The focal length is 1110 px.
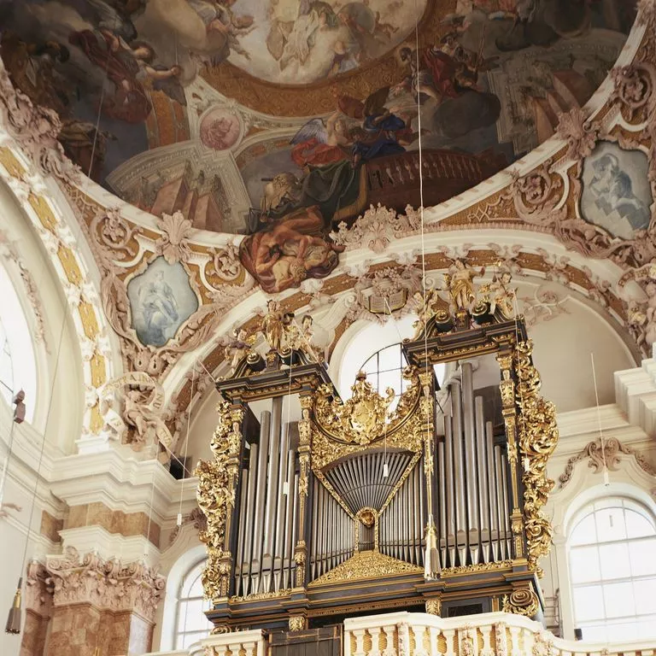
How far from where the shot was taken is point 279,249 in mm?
18578

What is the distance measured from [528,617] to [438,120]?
8952mm

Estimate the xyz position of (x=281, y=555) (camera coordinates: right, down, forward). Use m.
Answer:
(-0.57, 2.78, 13.56)

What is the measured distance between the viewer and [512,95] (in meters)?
17.6

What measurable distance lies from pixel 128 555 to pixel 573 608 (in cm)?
633

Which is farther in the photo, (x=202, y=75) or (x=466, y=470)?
(x=202, y=75)

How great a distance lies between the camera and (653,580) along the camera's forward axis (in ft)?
47.2

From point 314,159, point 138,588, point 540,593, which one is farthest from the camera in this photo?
point 314,159

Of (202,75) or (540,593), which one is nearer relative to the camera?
(540,593)

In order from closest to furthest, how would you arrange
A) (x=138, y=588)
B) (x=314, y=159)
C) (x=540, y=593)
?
(x=540, y=593), (x=138, y=588), (x=314, y=159)

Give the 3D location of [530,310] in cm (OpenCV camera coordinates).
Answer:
(314, -27, 1719)

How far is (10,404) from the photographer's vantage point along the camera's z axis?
16.1m

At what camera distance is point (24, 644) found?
1508cm

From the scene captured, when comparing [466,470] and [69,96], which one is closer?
[466,470]

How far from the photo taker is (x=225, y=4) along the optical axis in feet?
58.6

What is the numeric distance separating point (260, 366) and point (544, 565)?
4.71 m

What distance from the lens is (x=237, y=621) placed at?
13.3 metres

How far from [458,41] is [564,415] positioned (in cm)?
620

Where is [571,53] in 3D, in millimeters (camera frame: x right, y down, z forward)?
(3713, -4181, 16922)

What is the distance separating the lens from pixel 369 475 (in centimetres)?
1373

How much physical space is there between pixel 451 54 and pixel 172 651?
9991 millimetres

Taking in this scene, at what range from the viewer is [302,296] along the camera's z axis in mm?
18641

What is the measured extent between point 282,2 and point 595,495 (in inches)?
362
